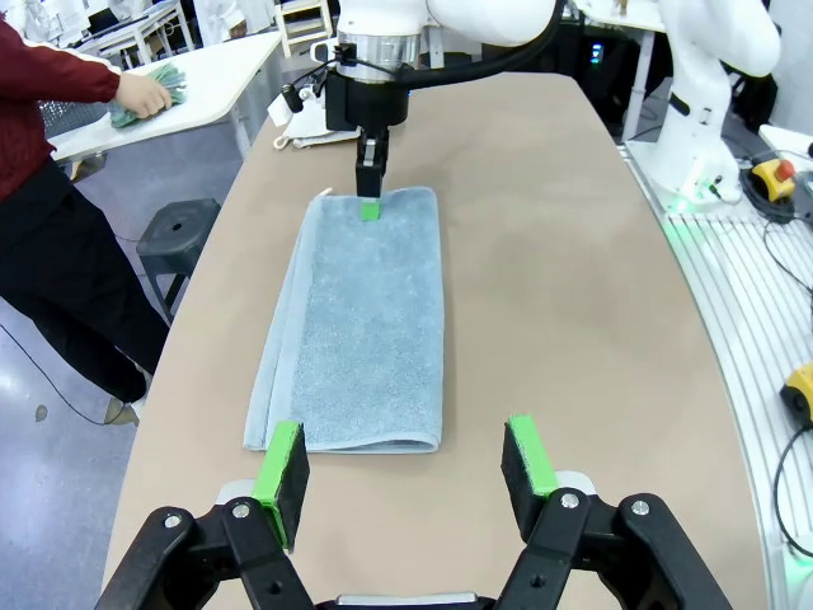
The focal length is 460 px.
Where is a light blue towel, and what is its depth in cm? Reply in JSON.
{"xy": [351, 365], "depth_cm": 43.6}
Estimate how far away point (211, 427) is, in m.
0.406
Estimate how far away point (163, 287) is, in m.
1.678
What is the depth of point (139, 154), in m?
2.645
